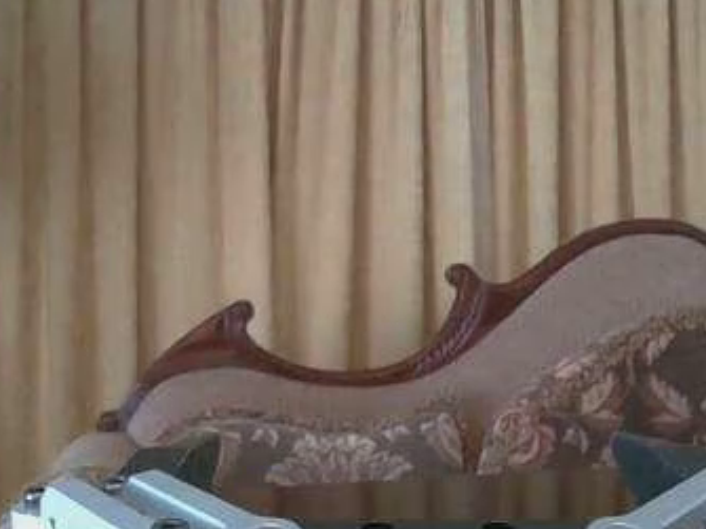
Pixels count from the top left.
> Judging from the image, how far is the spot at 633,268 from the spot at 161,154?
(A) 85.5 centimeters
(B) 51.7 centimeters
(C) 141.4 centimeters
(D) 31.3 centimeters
(C) 141.4 centimeters
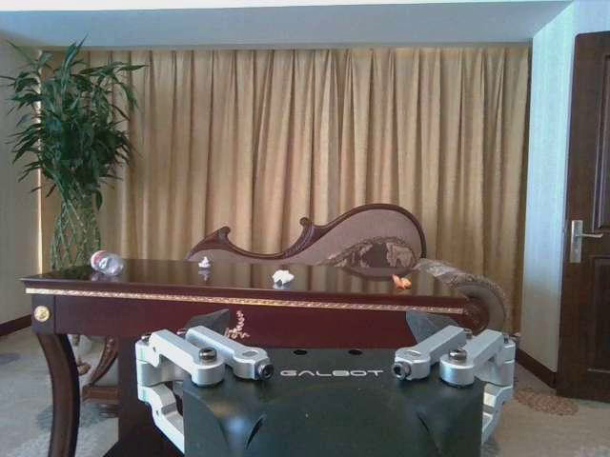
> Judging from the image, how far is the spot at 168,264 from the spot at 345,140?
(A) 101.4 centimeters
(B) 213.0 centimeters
(B) 213.0 centimeters
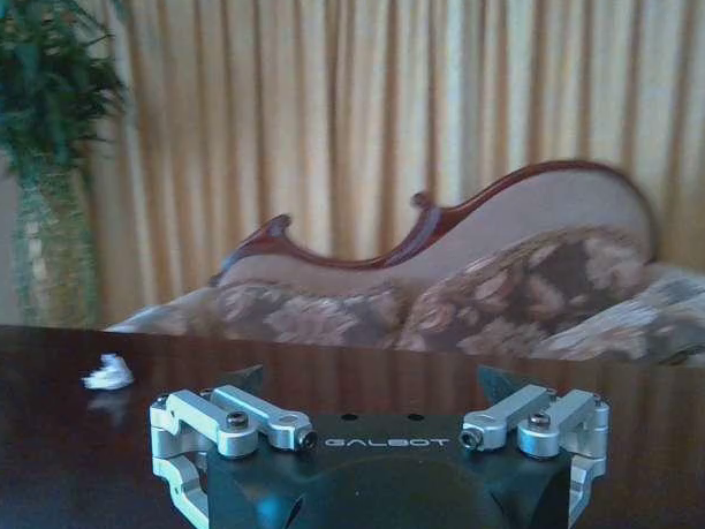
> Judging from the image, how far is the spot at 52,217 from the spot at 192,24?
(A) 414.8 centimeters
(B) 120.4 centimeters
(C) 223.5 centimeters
(B) 120.4 centimeters
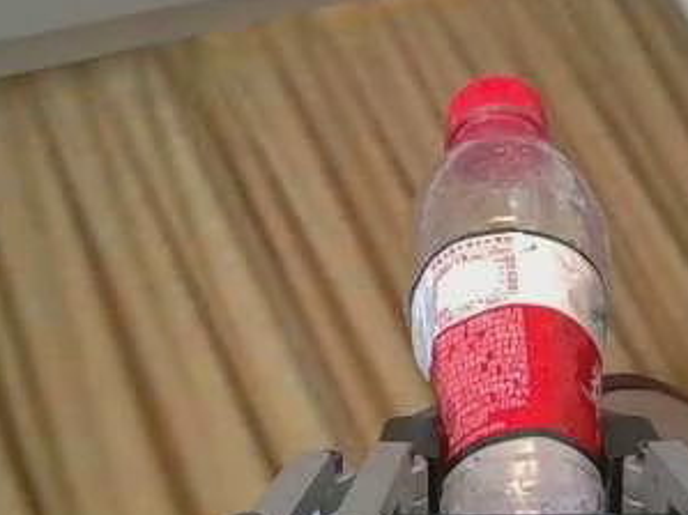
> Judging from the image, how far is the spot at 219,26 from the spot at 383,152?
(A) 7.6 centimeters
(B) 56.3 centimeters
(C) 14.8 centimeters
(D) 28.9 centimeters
(B) 56.3 centimeters
